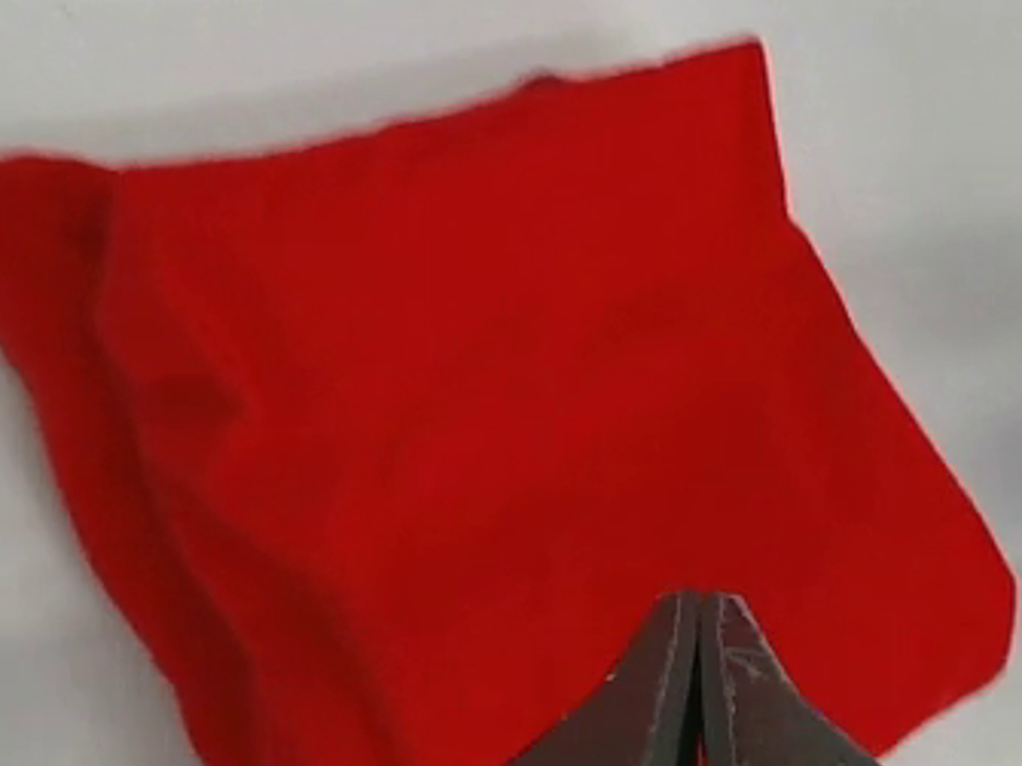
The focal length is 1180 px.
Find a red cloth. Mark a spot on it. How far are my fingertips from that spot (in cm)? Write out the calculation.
Where the fingertips would meet: pixel (669, 625), depth ≈ 14.9 cm
Red cloth: pixel (407, 401), depth ≈ 28.1 cm
Ahead = object depth - fingertip depth = 28.1 - 14.9 = 13.2 cm
Right of the fingertips ≈ -6.4 cm
Down from the fingertips ≈ -3.9 cm
Total distance = sqrt(ahead^2 + right^2 + down^2) = sqrt(13.2^2 + (-6.4)^2 + (-3.9)^2) = 15.2 cm
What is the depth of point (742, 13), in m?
0.363
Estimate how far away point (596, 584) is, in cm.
29.6
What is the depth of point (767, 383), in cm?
33.0
